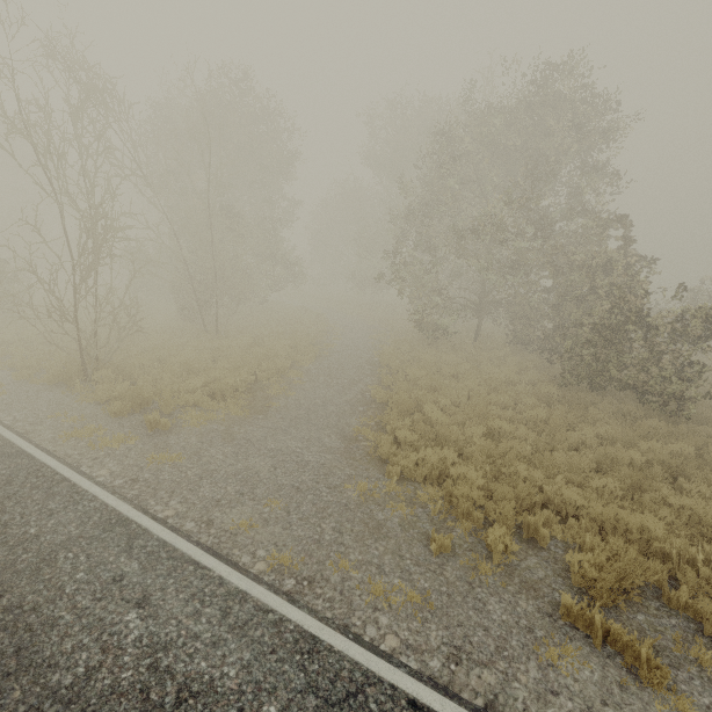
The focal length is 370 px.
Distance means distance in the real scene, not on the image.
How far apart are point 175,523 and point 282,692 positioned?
125 inches

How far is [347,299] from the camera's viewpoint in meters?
34.8

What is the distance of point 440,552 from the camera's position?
575 cm

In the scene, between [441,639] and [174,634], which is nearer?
[174,634]

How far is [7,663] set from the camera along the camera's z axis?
141 inches

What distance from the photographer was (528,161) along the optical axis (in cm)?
1585

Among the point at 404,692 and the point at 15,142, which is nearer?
the point at 404,692

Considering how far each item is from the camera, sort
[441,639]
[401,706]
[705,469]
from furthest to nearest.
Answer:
[705,469] → [441,639] → [401,706]

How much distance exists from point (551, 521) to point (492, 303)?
15.5 m

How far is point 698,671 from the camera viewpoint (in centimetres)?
431

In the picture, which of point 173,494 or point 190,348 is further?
point 190,348

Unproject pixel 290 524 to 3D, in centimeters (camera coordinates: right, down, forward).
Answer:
(-107, 276, 607)

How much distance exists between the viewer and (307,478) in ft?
24.1

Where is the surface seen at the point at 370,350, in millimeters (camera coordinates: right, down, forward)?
(718, -263, 18512)

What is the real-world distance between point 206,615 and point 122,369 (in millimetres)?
10337

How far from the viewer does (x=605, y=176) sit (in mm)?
14991

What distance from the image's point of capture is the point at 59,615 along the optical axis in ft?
13.4

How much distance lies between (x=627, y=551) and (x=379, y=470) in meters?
4.29

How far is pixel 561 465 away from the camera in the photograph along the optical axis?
26.2 ft

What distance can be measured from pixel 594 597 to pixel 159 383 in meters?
11.7

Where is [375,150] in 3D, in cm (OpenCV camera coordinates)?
(143, -1547, 2776)

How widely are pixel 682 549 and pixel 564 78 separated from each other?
15.4 meters

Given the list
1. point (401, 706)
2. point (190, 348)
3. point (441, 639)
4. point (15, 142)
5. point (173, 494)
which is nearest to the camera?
point (401, 706)
